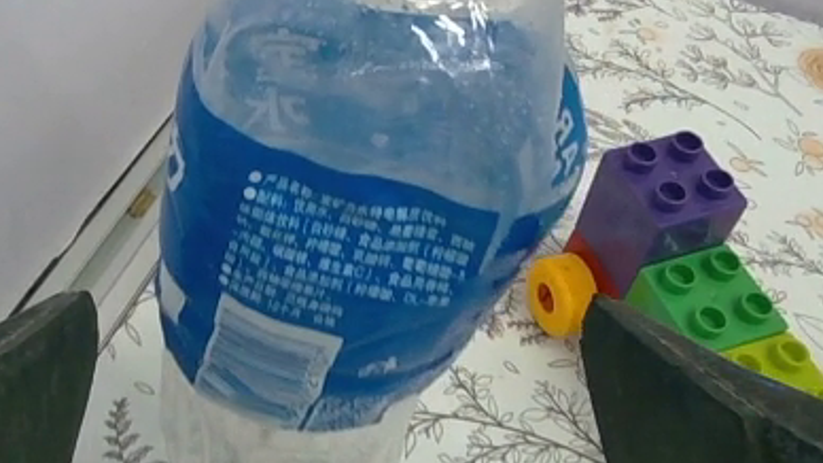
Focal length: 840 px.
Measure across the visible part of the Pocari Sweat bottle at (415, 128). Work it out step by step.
Real size: about 6.3 cm
Endpoints: (176, 114), (585, 138)
Apparent size = sqrt((585 - 176)^2 + (138 - 114)^2) = 410 px
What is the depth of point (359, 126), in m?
0.115
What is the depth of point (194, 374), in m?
0.156
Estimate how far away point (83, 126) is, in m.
0.311
